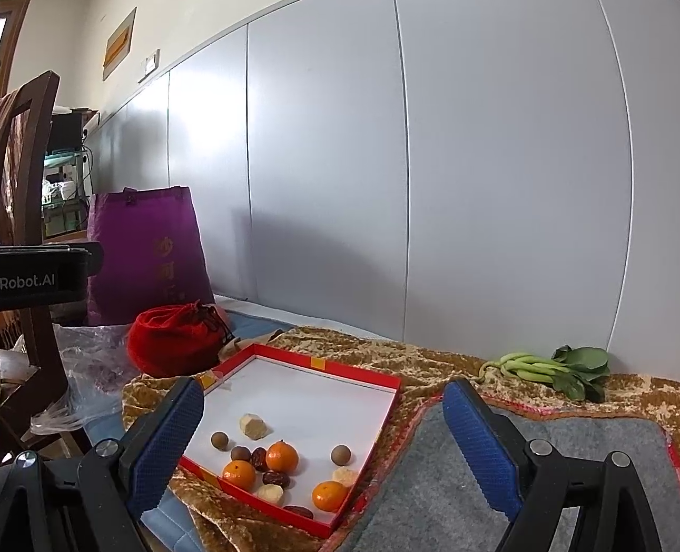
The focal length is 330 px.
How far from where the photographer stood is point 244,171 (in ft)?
2.383

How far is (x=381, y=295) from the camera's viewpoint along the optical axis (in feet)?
2.014

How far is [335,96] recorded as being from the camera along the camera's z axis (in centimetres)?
56.1

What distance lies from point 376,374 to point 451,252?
23.7 centimetres

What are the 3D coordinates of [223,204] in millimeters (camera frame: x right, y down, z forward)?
(-300, -187, 788)

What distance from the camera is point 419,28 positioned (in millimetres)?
440

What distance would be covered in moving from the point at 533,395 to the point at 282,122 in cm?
70.3

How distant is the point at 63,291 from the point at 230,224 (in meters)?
0.741

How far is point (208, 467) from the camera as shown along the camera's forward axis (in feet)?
0.963

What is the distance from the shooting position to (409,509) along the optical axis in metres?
0.251

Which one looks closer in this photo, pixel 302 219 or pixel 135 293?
pixel 135 293

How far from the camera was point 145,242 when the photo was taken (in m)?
0.515

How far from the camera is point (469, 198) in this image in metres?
0.486

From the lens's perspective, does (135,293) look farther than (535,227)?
Yes

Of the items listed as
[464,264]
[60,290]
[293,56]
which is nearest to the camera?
[60,290]

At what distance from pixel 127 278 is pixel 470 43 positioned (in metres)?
0.739

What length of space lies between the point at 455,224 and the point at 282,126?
415 mm

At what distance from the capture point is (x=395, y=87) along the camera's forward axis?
49.8 centimetres

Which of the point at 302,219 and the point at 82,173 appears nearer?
the point at 302,219

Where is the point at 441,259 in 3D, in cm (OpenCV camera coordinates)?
(17.4, -3.0, 53.6)

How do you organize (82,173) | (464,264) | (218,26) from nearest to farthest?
(464,264) → (218,26) → (82,173)

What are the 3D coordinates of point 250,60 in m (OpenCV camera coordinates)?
(-0.207, -0.528, 0.639)

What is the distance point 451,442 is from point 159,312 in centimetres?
49.7
